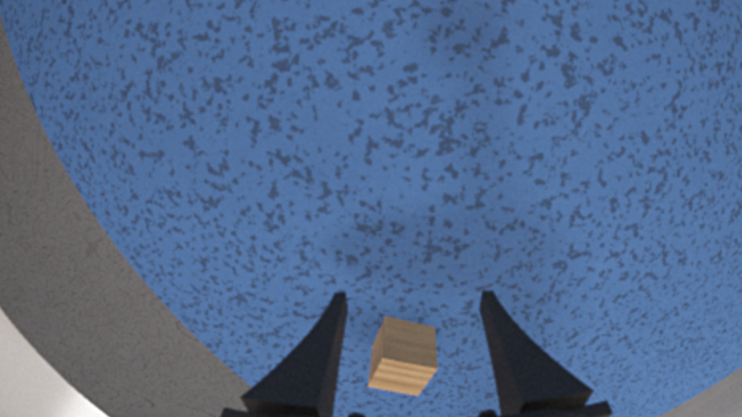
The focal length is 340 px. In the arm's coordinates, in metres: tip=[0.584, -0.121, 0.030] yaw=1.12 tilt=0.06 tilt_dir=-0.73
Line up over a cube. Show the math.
Cube: pixel (402, 357)
Going straight down, the gripper lands at: (413, 247)
Error right in the image ≈ -0.005 m
Error up in the image ≈ -0.056 m
Image right, in the arm's axes = (cos(yaw), sin(yaw)) = (cos(1.12), sin(1.12)) = (0.436, 0.900)
Image up, in the arm's axes = (-sin(yaw), cos(yaw)) = (-0.900, 0.436)
Move = error right × image right + error up × image up = -0.005 × (0.436, 0.900) + (-0.056) × (-0.900, 0.436) = (0.048, -0.029) m
Goal = tip + move = (0.584, -0.121) + (0.048, -0.029) = (0.632, -0.150) m
Distance to move = √(0.048² + (-0.029)²) = 0.056 m
Lined up before moving (within 0.02 m)? 0.056 ≥ 0.02, so no
